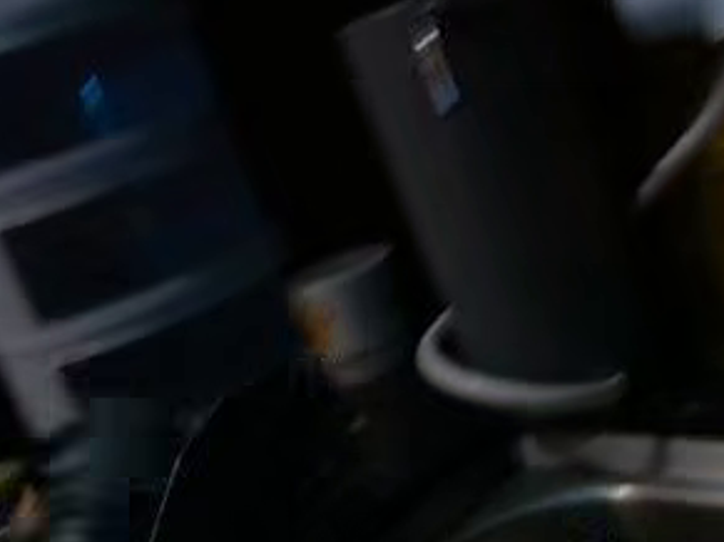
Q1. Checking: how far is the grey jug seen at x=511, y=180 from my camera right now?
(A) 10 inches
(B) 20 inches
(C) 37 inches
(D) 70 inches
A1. (B) 20 inches

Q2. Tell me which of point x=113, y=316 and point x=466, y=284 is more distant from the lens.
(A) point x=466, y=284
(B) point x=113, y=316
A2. (B) point x=113, y=316

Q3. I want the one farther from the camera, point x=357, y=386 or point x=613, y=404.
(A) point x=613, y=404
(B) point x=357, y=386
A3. (B) point x=357, y=386

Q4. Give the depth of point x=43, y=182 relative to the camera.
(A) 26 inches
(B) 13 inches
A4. (A) 26 inches

